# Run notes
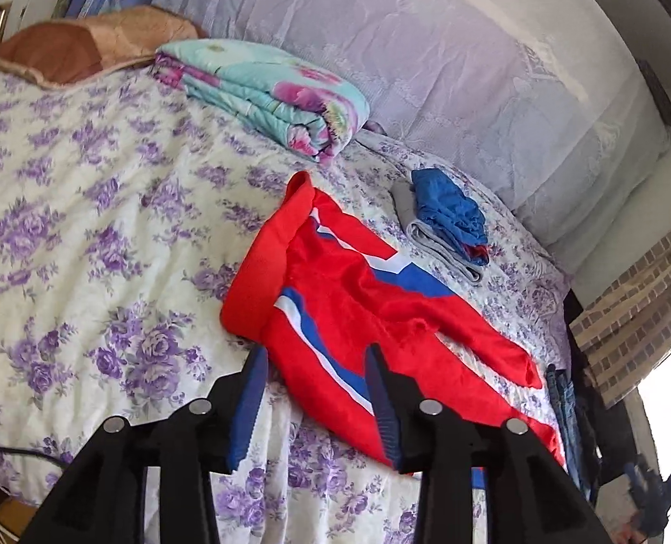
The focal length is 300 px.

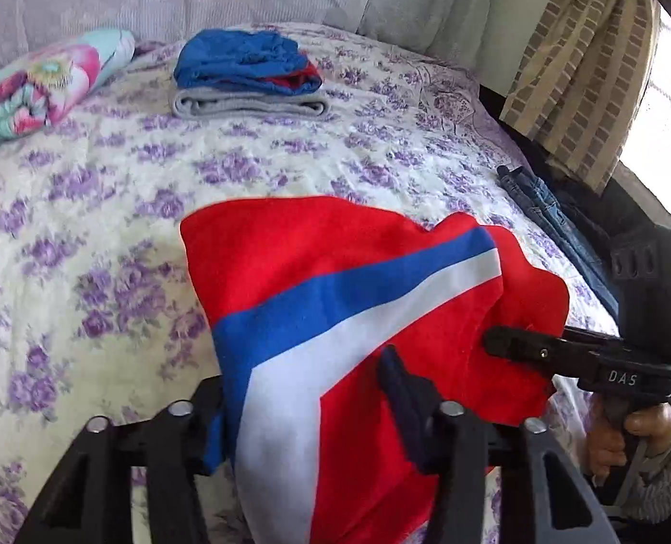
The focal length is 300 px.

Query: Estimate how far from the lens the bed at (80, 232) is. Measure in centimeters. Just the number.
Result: 15.6
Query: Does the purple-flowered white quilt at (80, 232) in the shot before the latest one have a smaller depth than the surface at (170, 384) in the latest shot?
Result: no
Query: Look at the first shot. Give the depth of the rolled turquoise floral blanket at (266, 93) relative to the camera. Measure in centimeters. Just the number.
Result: 45.5
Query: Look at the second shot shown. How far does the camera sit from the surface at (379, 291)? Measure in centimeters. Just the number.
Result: 13.0
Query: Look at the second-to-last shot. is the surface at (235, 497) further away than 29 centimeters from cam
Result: no
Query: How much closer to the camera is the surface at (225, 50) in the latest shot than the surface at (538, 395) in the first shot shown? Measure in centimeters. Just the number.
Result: 16.5
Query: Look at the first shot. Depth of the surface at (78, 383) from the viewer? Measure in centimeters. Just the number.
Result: 10.8
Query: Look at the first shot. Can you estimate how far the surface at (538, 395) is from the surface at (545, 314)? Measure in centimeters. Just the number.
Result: 44.6
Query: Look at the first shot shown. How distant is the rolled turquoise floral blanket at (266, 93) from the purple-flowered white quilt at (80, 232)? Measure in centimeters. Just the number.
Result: 42.0
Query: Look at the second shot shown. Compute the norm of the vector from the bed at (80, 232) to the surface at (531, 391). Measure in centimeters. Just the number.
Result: 32.0
